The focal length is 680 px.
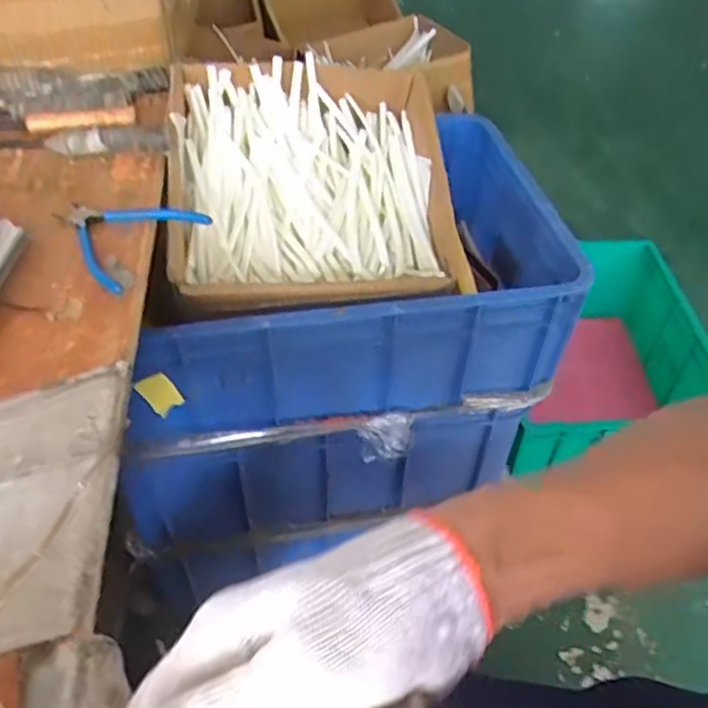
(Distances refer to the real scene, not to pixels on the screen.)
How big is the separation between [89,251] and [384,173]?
0.405 meters

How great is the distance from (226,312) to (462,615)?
1.780 ft

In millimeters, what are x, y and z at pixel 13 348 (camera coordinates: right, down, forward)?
(-274, -4, 546)

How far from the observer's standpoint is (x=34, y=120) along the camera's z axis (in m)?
0.764

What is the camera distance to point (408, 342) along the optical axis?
0.770 meters

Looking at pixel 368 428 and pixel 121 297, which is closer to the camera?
pixel 121 297

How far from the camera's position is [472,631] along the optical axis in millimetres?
268

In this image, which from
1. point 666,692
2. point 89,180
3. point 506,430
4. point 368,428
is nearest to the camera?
point 666,692

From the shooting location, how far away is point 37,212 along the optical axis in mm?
676

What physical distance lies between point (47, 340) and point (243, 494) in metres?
0.426

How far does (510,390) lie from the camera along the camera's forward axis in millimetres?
852

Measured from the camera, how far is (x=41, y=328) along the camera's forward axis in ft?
1.854

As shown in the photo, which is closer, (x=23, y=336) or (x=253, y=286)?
(x=23, y=336)

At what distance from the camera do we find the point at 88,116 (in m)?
0.774

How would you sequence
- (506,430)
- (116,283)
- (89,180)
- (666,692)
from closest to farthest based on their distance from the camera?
(666,692)
(116,283)
(89,180)
(506,430)

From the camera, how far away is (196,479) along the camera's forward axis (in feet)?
2.869

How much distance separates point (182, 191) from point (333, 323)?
0.248 metres

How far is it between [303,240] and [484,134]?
343 mm

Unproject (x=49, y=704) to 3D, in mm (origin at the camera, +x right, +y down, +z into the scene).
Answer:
(-112, 129, 250)

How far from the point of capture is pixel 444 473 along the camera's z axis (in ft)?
3.224

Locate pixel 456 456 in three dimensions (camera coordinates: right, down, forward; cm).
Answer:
(14.3, 14.3, 95.2)

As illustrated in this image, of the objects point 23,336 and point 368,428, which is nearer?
point 23,336

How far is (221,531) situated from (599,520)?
29.36 inches
